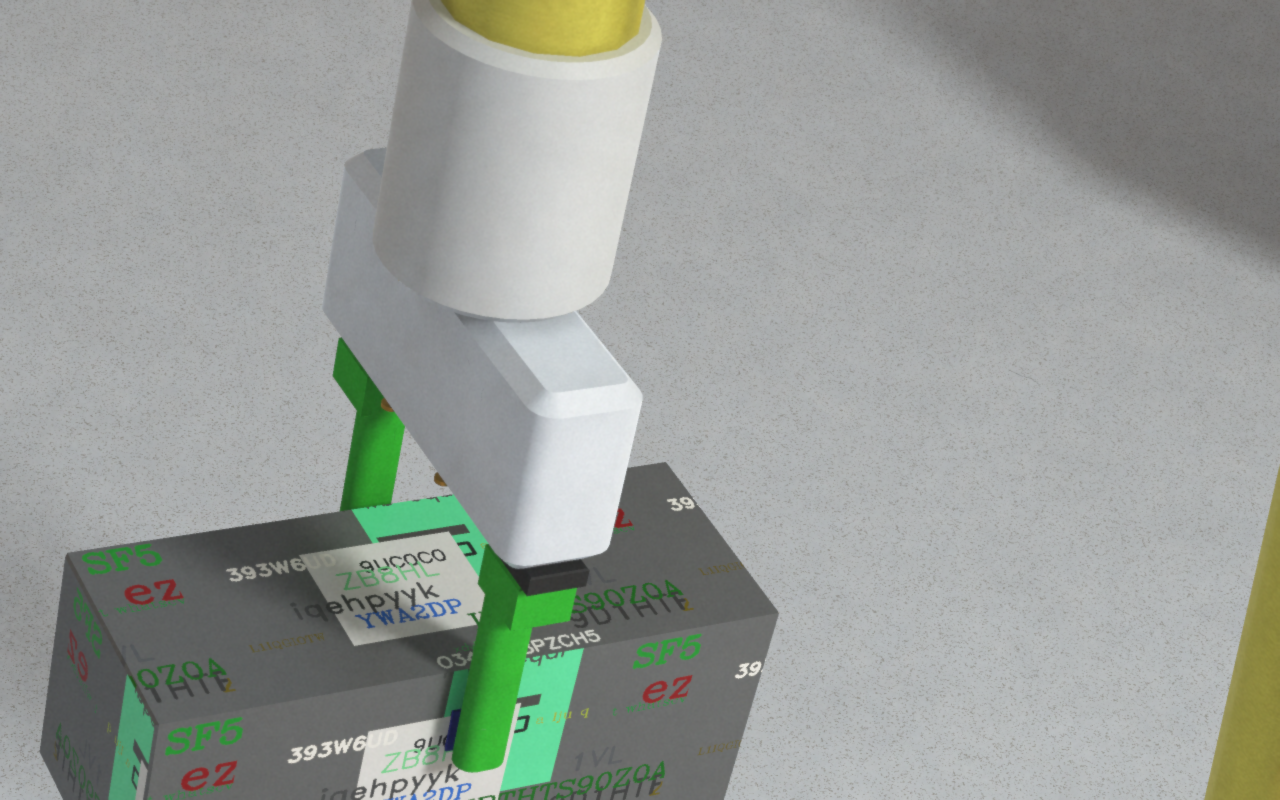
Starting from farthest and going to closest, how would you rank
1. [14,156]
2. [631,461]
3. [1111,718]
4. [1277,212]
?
[1277,212], [14,156], [631,461], [1111,718]

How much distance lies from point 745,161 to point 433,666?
98.6 centimetres

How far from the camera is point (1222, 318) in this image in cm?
177.6

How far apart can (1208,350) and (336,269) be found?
93.9 centimetres

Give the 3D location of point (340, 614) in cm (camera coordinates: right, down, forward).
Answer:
(-8.0, 5.7, 88.0)

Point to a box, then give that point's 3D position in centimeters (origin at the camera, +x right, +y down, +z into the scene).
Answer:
(386,658), at (-6.7, 6.8, 86.9)

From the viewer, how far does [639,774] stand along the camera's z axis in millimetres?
934

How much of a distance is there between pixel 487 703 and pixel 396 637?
31 millimetres

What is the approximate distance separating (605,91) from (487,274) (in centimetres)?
5.6

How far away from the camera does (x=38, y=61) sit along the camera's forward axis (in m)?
1.788

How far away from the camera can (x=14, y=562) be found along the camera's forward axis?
56.30 inches

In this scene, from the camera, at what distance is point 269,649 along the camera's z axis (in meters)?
0.863

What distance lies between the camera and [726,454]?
1.590 meters

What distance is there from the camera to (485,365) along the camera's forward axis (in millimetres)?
816

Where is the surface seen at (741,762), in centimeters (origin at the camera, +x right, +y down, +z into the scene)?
(4.3, 15.4, 140.2)

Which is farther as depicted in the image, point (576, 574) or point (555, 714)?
point (555, 714)

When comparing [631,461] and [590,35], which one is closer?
[590,35]

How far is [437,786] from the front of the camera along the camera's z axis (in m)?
0.896
